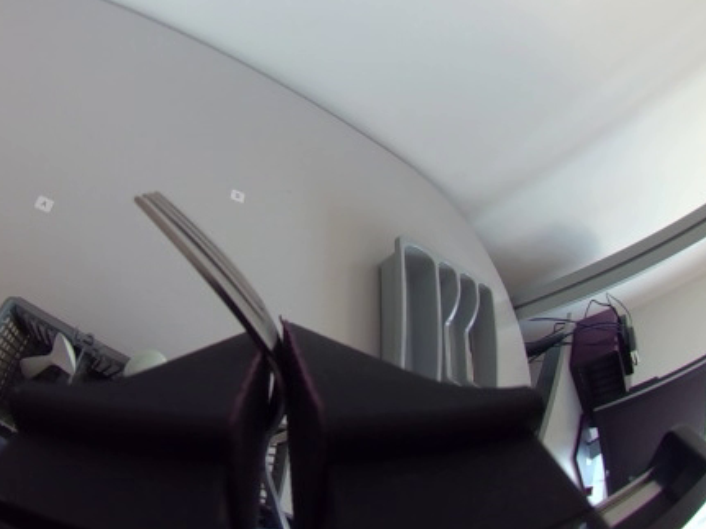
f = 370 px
Query: Which one is more in the foreground, the surface at (277, 95) or the surface at (64, 59)?
Result: the surface at (64, 59)
Query: Please report the distance between the lens and the surface at (89, 15).
Result: about 35.3 centimeters
Query: Tell me how far into the scene the surface at (384, 133) sits, measured from the camera.
Result: about 70.8 centimeters
Query: Give me the depth of the surface at (374, 221).
Result: about 60.9 centimeters
Query: Check: the surface at (385, 257) nearer than 46 centimeters to camera?
Result: no
Query: Looking at this photo, what's the depth of the surface at (538, 213)?
Result: about 94.3 centimeters
